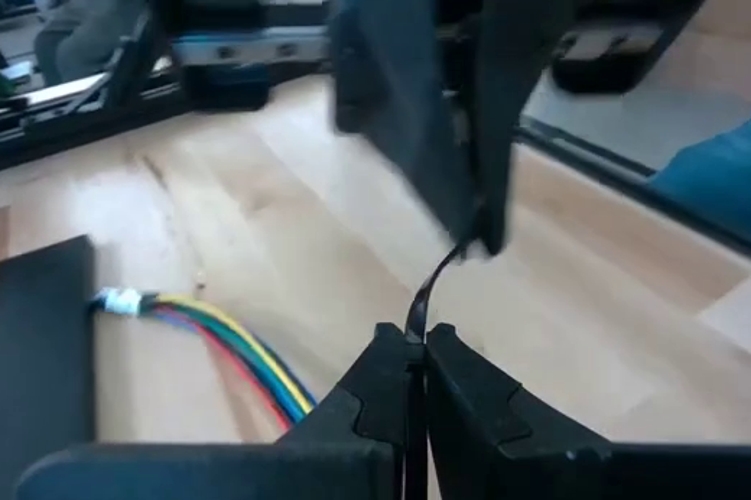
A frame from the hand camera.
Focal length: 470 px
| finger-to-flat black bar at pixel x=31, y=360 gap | 19 centimeters |
